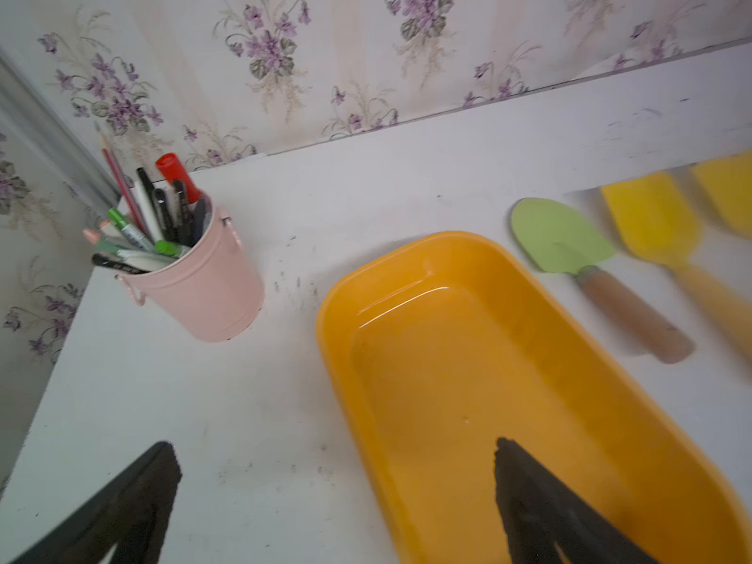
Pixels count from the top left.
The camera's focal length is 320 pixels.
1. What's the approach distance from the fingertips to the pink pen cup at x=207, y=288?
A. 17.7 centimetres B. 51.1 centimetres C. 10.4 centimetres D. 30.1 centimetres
A
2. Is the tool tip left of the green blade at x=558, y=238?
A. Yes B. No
A
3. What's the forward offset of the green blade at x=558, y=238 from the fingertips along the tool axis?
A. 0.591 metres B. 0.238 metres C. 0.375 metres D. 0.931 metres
B
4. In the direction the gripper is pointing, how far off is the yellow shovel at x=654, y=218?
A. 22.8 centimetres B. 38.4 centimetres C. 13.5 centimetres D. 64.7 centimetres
A
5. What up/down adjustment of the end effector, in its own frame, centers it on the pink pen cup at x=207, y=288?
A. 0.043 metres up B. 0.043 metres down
B
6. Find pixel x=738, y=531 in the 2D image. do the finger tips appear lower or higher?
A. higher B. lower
A
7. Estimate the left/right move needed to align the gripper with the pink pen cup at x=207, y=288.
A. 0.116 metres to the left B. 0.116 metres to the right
A
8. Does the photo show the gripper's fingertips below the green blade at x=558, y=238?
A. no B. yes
B
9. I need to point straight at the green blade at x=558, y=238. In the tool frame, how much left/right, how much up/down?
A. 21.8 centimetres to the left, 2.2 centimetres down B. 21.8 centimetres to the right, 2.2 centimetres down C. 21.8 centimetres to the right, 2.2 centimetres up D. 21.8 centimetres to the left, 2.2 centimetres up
B
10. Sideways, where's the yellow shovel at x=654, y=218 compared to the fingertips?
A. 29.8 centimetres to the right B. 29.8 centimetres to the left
A
